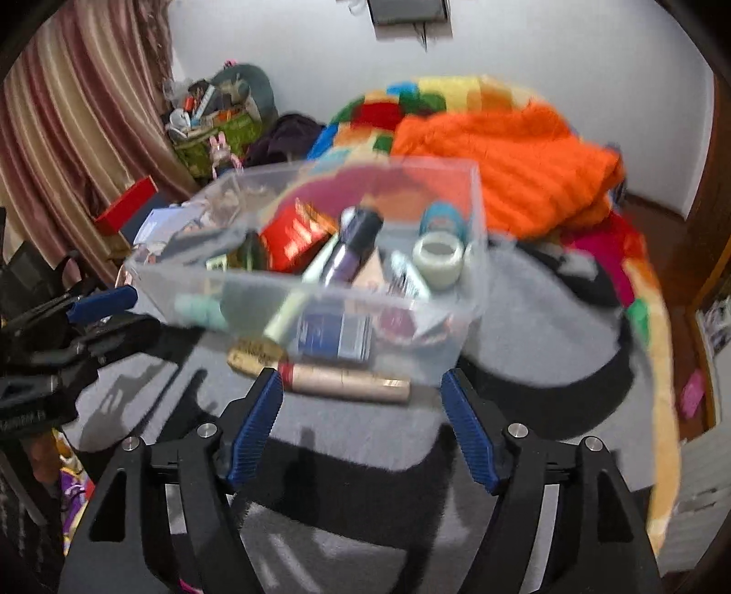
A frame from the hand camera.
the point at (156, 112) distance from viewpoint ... 122.8 cm.
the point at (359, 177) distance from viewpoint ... 23.4 cm.
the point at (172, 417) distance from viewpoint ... 15.9 cm.
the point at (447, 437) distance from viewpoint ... 13.5 cm.
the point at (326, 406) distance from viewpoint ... 15.7 cm.
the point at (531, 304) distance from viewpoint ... 18.2 cm.
